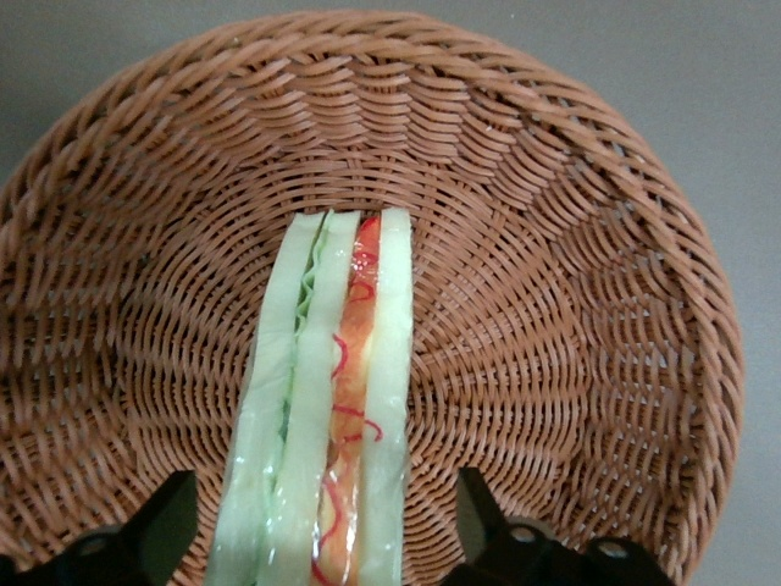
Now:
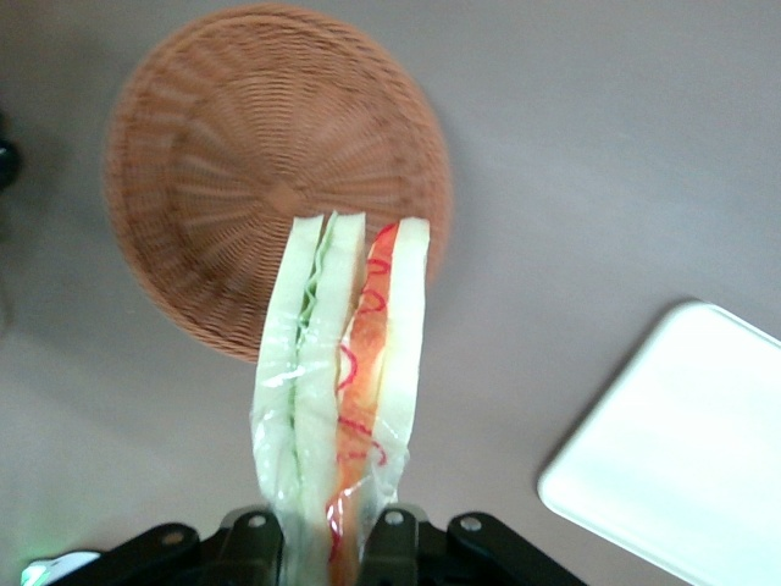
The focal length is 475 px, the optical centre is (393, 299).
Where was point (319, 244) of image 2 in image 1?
moved
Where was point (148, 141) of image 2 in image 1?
[70, 266]
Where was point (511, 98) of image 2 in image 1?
out of view
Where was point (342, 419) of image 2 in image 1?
moved
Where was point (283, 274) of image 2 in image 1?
moved
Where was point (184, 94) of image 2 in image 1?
[170, 179]
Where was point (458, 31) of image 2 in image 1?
[718, 130]
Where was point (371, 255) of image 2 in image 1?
moved
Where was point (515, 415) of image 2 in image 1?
out of view
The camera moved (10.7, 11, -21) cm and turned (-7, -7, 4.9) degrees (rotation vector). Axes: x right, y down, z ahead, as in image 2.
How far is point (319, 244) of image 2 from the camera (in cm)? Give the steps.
In image 1: it moved, so can't triangulate
Estimated depth ≈ 14.9 cm
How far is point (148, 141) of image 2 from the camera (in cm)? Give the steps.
In image 1: (70, 266)
Lens distortion: small
Without the rotation = (70, 266) rotated by (7, 7, -4.9) degrees = (142, 235)
Shift in y = 235 - 141 = 94 px
Pixels from centre = 235 - 299 = -64 px
Depth = (focal length · move down - pixels from centre · move ahead) / shift = (475 · 11 - (-64) · (-21)) / 94 = (5225 - 1344) / 94 = 3881 / 94 = 41.3 cm
